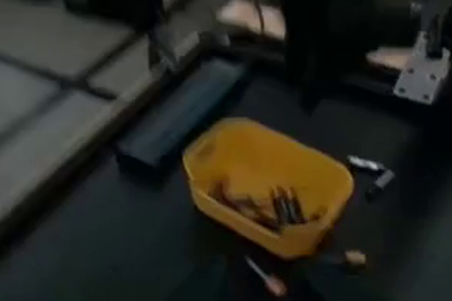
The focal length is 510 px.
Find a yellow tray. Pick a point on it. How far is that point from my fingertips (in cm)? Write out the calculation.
Where the fingertips would meet: pixel (259, 278), depth ≈ 11.0 cm
Yellow tray: pixel (243, 154), depth ≈ 56.2 cm
Ahead = object depth - fingertip depth = 56.2 - 11.0 = 45.2 cm
Right of the fingertips ≈ 2.3 cm
Down from the fingertips ≈ -6.0 cm
Straight-line distance = √(ahead² + right² + down²) = √(45.2² + 2.3² + (-6.0)²) = 45.7 cm
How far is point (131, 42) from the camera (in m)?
2.512
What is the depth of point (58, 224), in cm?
52.0
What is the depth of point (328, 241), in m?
0.510
